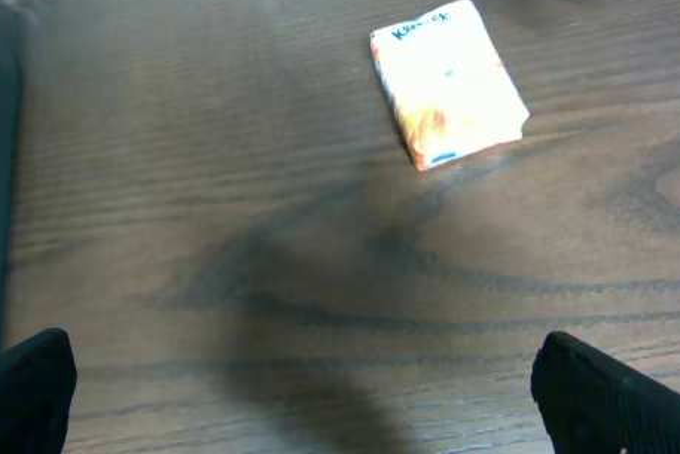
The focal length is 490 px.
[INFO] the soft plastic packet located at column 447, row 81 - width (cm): 5
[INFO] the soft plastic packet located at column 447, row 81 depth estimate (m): 0.23
